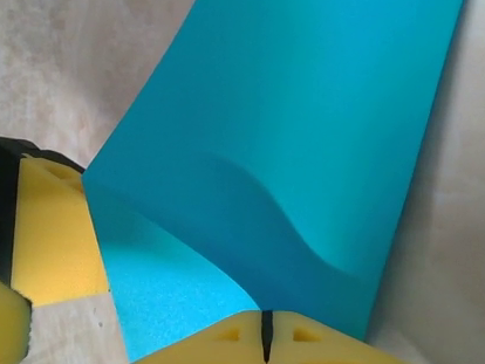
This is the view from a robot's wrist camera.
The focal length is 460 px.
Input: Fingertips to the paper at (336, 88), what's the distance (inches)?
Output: 2.2
